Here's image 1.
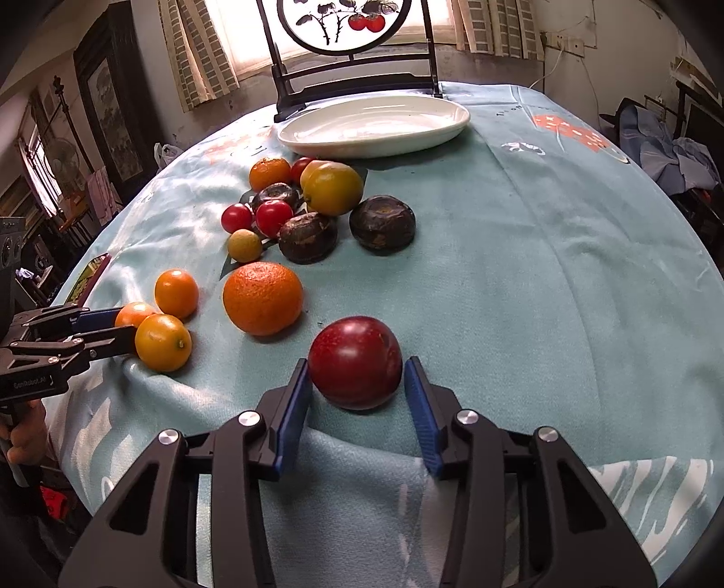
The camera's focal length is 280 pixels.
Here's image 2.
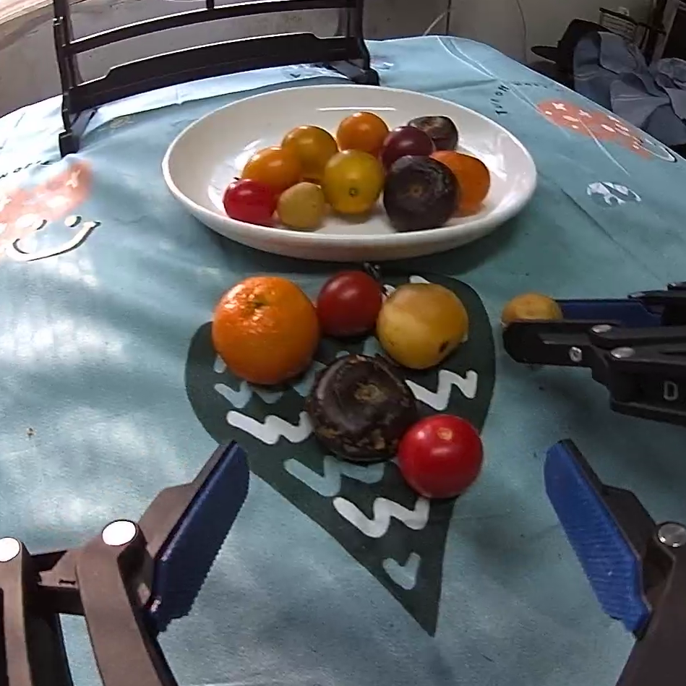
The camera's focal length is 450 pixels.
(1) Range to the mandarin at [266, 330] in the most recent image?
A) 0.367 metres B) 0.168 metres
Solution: B
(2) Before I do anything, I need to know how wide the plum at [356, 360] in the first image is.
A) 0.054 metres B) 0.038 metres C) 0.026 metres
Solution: B
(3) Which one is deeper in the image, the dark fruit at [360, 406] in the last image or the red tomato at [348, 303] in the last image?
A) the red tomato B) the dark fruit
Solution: A
